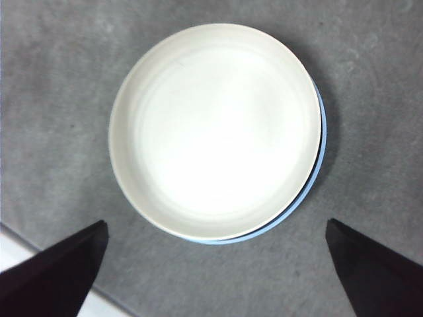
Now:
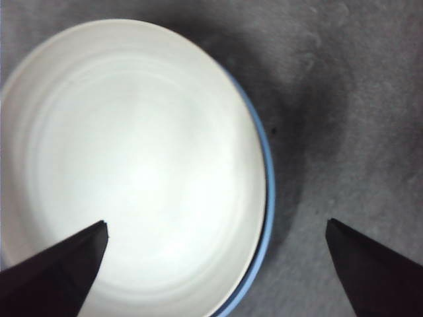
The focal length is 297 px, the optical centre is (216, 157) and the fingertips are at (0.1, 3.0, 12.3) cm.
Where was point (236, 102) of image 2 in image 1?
[310, 90]
